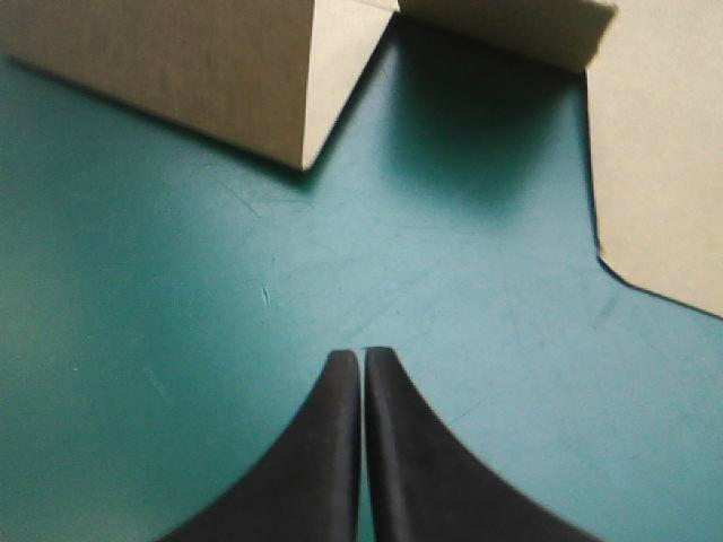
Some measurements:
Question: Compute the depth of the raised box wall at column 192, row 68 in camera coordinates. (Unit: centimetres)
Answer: Estimated at 25.7cm.

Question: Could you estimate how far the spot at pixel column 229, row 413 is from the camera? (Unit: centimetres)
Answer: I'd estimate 21.5cm.

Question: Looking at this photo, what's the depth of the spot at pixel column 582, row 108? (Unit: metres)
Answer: I'd say 0.271m.

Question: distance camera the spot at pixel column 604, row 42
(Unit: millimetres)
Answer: Somewhere near 289mm.

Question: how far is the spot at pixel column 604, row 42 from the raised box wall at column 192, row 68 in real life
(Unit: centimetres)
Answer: 20.6cm

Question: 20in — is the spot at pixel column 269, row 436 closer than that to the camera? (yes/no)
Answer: yes

